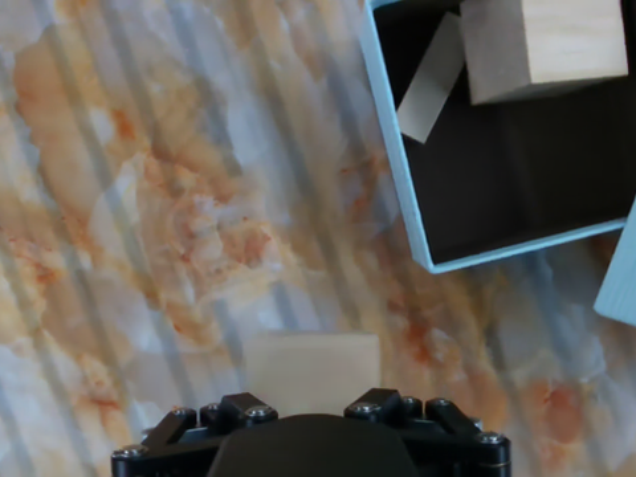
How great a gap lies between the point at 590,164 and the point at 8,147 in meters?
0.366

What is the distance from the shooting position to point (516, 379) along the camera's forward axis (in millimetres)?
387

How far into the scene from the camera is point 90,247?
1.271 ft

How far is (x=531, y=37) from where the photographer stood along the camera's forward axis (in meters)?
0.303

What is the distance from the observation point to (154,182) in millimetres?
384

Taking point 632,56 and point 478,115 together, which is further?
point 478,115

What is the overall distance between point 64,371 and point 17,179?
12.8cm

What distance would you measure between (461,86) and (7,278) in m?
0.314

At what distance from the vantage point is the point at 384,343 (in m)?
0.388

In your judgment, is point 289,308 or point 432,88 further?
point 289,308

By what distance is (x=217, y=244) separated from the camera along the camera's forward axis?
386mm

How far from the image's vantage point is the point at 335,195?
38.2 centimetres

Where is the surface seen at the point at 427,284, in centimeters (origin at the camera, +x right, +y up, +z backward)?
(7.0, -2.9, -38.4)

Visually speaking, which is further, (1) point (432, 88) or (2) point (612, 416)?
(2) point (612, 416)

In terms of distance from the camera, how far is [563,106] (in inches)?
14.63

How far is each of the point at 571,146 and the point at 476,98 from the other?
0.238 feet

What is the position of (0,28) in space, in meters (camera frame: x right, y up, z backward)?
(-0.200, 0.132, -0.380)

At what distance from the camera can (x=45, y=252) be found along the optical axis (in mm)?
388

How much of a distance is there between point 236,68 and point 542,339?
0.260 metres

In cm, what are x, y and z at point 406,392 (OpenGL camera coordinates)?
(5.7, -10.1, -38.9)

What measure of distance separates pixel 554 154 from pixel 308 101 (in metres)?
0.156
